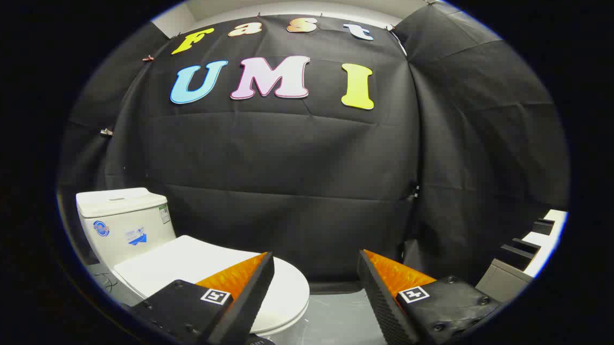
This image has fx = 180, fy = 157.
depth from camera for the black cloth wall located at [291, 168]
Give it in cm. Digits only.
72
What's the z-distance of point [356, 189] from the camera? Give it in cm. Digits only.
74
I want to know how far point [211, 125] is from the camera. Give it in cm. Digits only.
70
